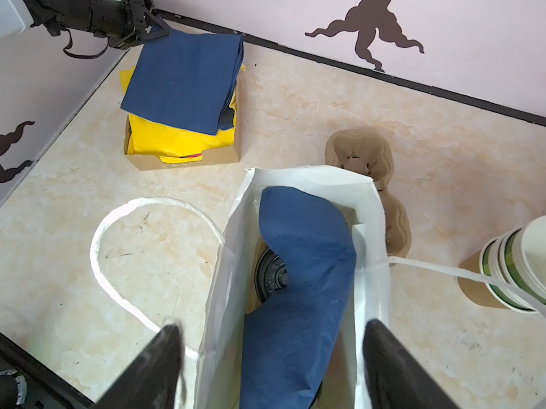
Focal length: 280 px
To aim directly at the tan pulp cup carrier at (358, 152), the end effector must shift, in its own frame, down.
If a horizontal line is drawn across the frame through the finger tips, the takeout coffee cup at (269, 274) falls above it.
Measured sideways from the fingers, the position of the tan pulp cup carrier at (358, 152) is 16.4cm right.
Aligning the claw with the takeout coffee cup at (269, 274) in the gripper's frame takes 0.2cm right and 16.4cm down.
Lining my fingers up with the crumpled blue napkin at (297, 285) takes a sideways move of 3.2cm right.
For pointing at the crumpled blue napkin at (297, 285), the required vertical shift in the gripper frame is down.
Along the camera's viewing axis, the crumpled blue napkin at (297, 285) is 30.0cm out.
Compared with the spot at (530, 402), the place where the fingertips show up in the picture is higher.
